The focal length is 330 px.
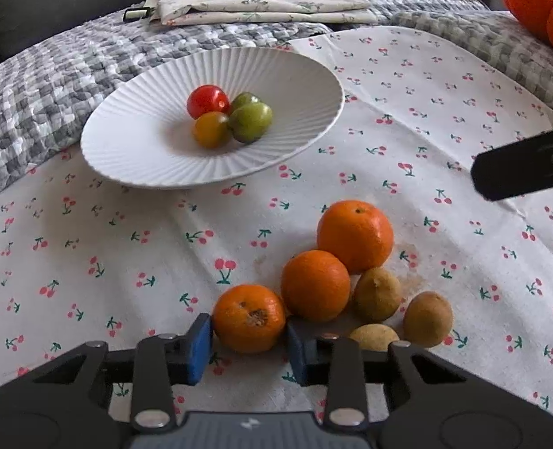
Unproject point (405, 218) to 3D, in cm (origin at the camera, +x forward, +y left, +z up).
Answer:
(20.5, -8.4, 0.5)

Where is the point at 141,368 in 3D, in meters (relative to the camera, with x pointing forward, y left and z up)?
(0.074, 0.035, -0.037)

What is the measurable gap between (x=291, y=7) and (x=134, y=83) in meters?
0.24

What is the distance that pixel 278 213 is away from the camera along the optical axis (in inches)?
8.44

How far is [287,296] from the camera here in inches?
6.10

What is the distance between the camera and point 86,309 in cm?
17.5

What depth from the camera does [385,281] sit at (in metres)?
0.15

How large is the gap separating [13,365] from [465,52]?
1.807ft

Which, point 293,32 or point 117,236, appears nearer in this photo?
point 117,236

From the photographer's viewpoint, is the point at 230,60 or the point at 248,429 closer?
the point at 248,429

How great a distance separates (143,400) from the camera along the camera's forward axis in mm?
61

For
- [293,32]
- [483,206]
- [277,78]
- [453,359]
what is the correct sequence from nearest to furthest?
[453,359] < [483,206] < [277,78] < [293,32]

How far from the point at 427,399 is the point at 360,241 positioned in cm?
10.7

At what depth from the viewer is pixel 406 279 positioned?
17.8cm

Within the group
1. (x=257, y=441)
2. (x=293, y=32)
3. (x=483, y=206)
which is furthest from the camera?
(x=293, y=32)

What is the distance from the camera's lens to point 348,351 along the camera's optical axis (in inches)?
3.49

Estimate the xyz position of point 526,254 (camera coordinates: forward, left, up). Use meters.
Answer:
(0.179, -0.174, -0.018)

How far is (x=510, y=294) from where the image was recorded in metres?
0.16

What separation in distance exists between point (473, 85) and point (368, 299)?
0.31 metres

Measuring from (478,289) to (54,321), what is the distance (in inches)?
10.41

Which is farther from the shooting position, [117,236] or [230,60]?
[230,60]

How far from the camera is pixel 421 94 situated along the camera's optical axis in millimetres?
304

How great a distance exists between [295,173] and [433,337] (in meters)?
0.15
